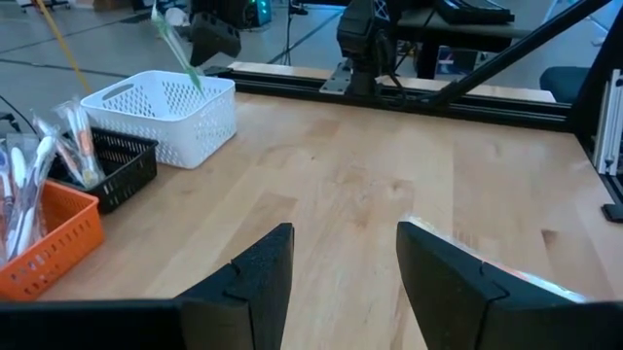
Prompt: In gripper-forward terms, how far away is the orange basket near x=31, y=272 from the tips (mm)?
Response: 142 mm

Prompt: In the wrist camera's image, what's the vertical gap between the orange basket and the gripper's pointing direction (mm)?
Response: Down 124 mm

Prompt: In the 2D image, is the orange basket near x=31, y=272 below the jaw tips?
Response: Yes

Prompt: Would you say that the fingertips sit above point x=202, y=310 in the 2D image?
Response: Yes

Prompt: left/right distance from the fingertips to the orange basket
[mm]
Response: Left 270 mm

